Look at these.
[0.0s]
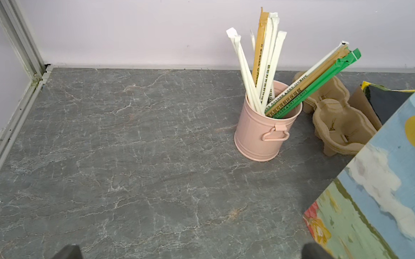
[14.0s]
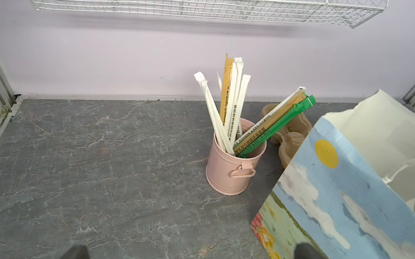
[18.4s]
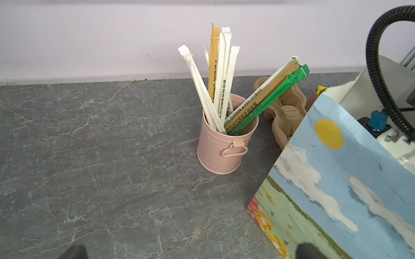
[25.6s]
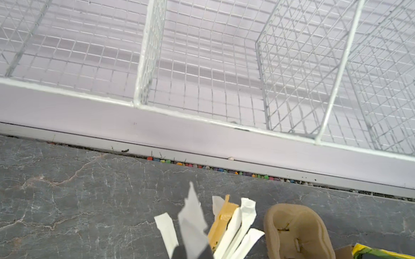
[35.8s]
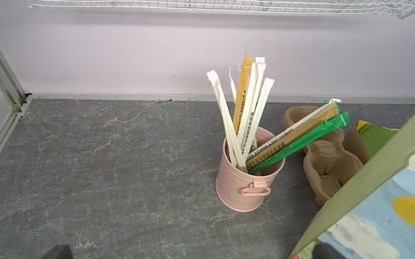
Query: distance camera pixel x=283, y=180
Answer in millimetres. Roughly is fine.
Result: 490 mm.
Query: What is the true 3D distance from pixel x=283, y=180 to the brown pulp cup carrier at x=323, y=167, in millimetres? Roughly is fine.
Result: 76 mm.
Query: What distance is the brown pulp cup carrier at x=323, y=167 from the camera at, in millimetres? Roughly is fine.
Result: 483 mm.
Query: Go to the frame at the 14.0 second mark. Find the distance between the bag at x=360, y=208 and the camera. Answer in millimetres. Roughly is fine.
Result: 261 mm.
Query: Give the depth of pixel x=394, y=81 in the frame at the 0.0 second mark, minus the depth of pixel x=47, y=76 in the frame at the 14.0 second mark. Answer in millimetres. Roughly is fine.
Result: 101 mm.
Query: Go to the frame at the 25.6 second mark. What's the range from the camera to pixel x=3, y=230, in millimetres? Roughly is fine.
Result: 331 mm.
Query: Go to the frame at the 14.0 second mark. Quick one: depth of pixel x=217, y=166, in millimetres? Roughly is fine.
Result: 448 mm.
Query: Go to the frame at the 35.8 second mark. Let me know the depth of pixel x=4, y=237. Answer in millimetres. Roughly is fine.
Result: 370 mm.
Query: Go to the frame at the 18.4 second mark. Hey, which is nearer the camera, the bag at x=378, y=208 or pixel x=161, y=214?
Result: The bag at x=378, y=208.
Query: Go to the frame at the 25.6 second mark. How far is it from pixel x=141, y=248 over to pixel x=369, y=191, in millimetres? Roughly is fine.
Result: 507 mm.
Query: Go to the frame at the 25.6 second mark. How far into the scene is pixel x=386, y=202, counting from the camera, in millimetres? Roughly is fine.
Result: 555 mm.
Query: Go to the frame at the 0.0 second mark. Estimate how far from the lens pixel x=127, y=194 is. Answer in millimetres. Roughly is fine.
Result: 413 mm.
